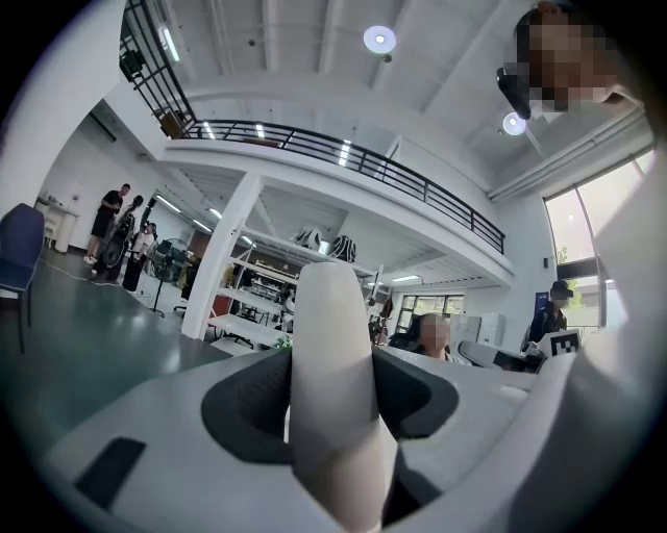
how far away is the spot at pixel 376,130 from the spot at pixel 467,246
Answer in meters. Roughly is fine.
4.1 m

Let me know the depth of the spot at pixel 469,281. Answer in meters. Roughly is fine.
3.3 m

What is the Euclidean distance between the spot at pixel 469,281 and the spot at pixel 241,201 in meters? Roughly is fine.
5.1 m

How far into the scene is the spot at pixel 395,166, counting from the camera in meters? Roughly is fine.
2.4 m

distance the spot at pixel 395,166 and the spot at pixel 392,235
Answer in meters. Roughly is fine.
1.3 m

What is the distance between the camera and the spot at pixel 427,221 in meters? Roughly is fine.
2.1 m

What is the depth value of the spot at pixel 392,235 in meters? Roughly is fine.
2.8 m

Which is further off, the spot at pixel 376,130 or the spot at pixel 241,201?
The spot at pixel 376,130

